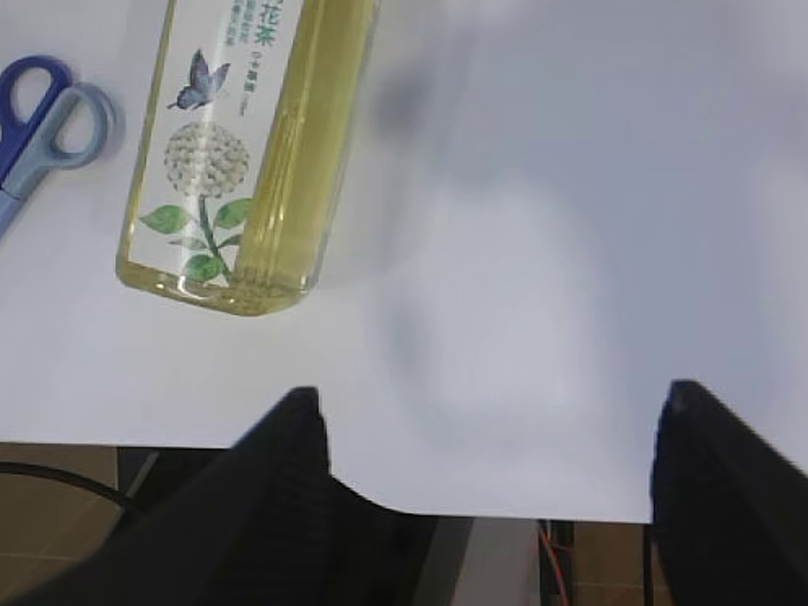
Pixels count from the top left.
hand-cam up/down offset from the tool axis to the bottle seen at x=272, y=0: Up 0.036 meters
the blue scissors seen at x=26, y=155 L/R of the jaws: Left
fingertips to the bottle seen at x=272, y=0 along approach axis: 0.170 meters
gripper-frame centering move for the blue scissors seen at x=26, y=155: Left 0.183 meters, then down 0.031 meters
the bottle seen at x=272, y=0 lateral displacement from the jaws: Left 0.066 meters
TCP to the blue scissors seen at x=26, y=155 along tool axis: 0.217 meters
